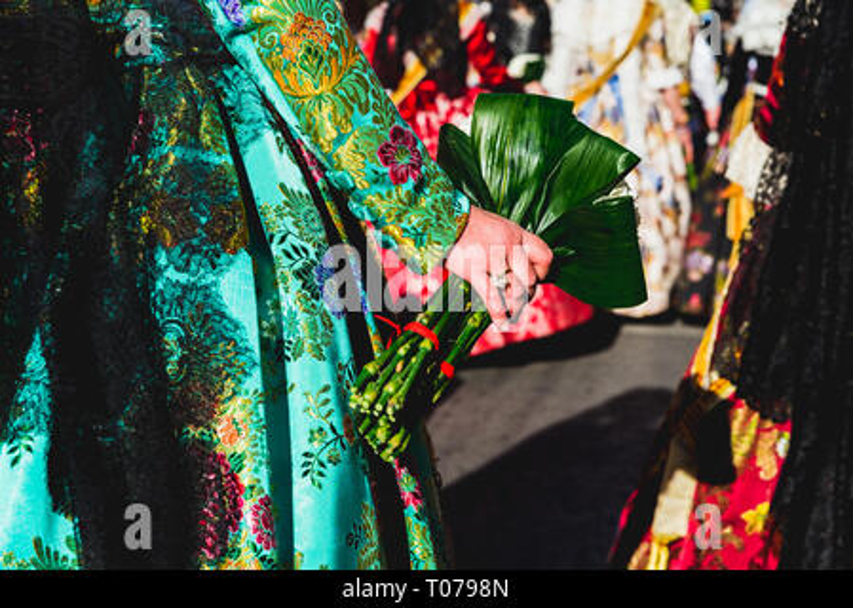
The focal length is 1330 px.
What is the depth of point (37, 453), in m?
1.04
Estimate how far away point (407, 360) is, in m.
1.14
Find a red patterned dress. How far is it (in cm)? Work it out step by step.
Pixel: (715, 434)
Endpoints: (688, 567), (783, 46)
Size in the image = √((783 - 688)² + (567 - 46)²) = 530 px
True size ≈ 60.8 cm
Distance = focal length · true size / size in the image = 1330 · 60.8 / 530 = 152.6 cm
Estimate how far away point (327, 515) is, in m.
1.10
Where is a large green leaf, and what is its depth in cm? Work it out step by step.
Pixel: (519, 147)
Endpoints: (510, 217), (527, 95)
Size in the image = √((527 - 510)² + (217 - 95)²) = 123 px
True size ≈ 11.2 cm
Distance = focal length · true size / size in the image = 1330 · 11.2 / 123 = 121.1 cm
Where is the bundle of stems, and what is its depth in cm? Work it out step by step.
Pixel: (544, 204)
Endpoints: (369, 443), (593, 132)
Size in the image = √((593 - 369)² + (443 - 132)²) = 383 px
True size ≈ 34.3 cm
Distance = focal length · true size / size in the image = 1330 · 34.3 / 383 = 119.1 cm
